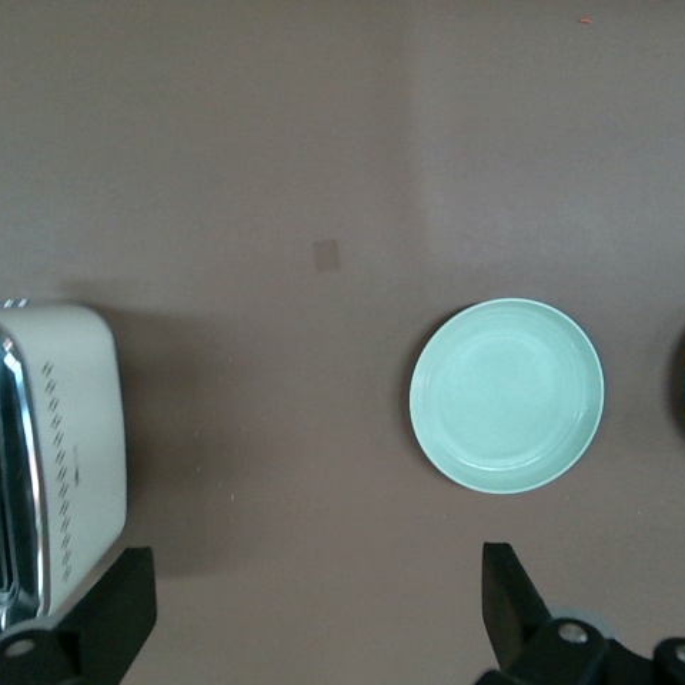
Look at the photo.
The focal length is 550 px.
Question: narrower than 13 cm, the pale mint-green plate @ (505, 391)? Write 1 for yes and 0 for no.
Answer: 0

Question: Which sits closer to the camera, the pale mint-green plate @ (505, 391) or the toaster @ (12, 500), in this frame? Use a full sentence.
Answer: Of the pale mint-green plate @ (505, 391) and the toaster @ (12, 500), the camera is closer to the toaster.

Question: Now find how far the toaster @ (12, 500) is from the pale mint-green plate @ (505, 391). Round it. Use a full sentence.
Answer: distance from the pale mint-green plate @ (505, 391) to the toaster @ (12, 500) is roughly 0.44 m

